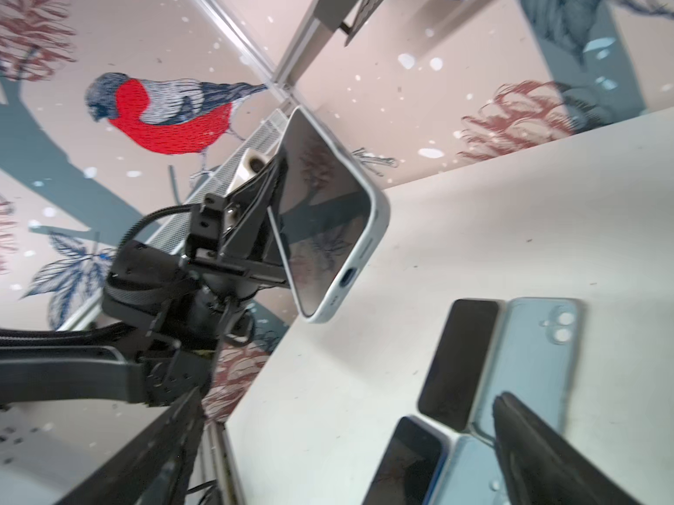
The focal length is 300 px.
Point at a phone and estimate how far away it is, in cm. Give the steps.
Pixel: (408, 471)
Edges: (381, 459), (436, 482)
Apparent size = √((436 - 381)² + (482 - 459)²) = 60 px
True size ≈ 6.6 cm
Distance from the camera = focal length · true size / apparent size = 300 · 6.6 / 60 = 33.0 cm
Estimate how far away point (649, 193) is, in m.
0.32
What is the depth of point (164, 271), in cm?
28.1
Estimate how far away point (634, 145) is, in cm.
37.5
